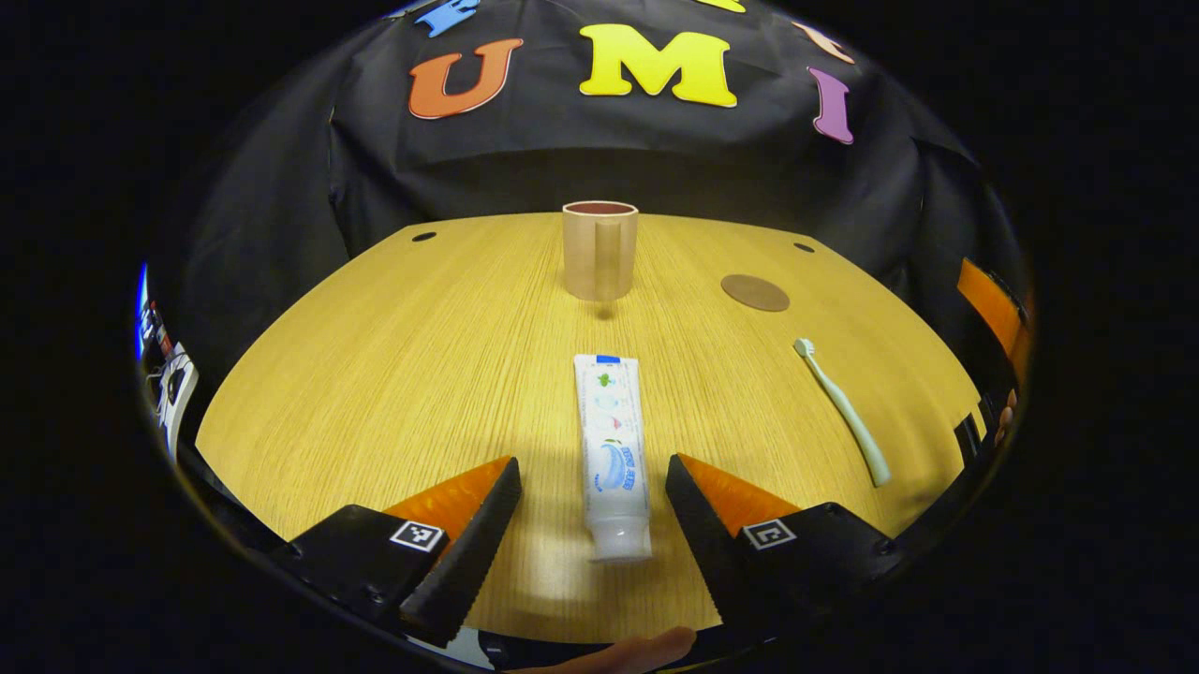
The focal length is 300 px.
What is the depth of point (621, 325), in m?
0.29
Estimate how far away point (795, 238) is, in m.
0.63
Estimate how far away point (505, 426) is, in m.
0.19
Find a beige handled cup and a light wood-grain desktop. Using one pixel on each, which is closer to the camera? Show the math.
Beige handled cup: pixel (599, 250), depth ≈ 26.3 cm
Light wood-grain desktop: pixel (393, 374), depth ≈ 22.3 cm
Compare the depths: 22.3 < 26.3
Answer: light wood-grain desktop
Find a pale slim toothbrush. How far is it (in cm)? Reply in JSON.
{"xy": [843, 409], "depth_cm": 19.2}
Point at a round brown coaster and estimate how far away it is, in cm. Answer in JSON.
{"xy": [755, 293], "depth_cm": 36.6}
